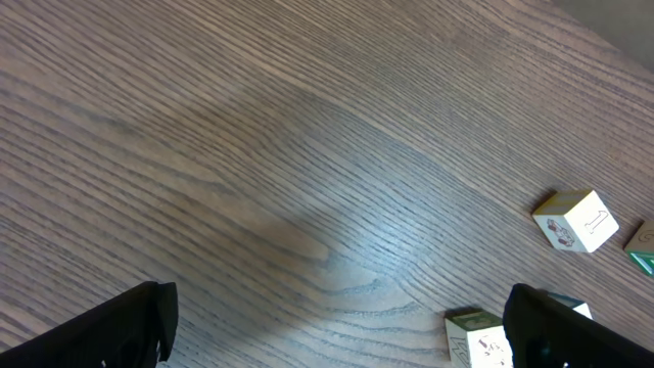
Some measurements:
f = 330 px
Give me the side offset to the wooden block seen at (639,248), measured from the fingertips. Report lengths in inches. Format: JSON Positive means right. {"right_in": 8.9}
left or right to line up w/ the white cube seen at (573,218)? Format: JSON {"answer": "right"}
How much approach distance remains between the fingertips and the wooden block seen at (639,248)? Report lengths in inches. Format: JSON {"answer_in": 4.9}
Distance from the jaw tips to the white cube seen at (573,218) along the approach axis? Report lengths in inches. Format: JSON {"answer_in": 4.3}
